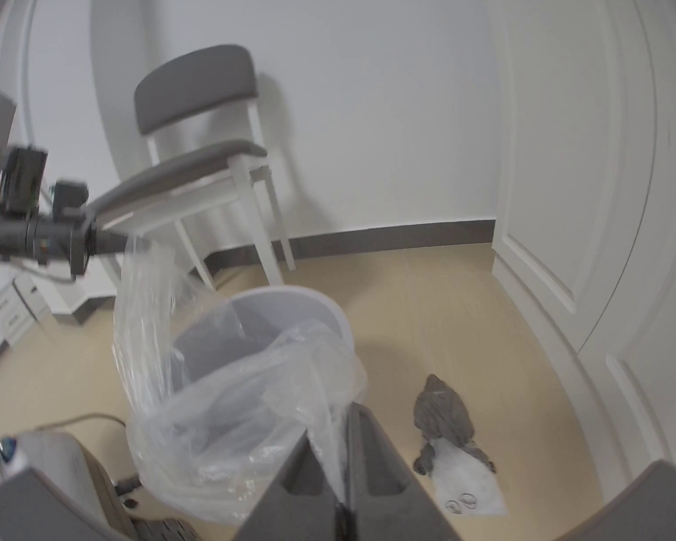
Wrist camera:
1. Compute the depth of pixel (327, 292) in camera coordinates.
It's 0.693 m away.
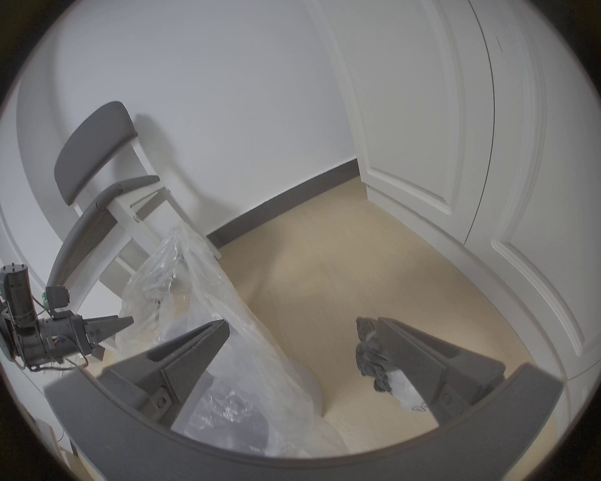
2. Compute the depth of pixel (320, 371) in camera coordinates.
It's 0.275 m away.
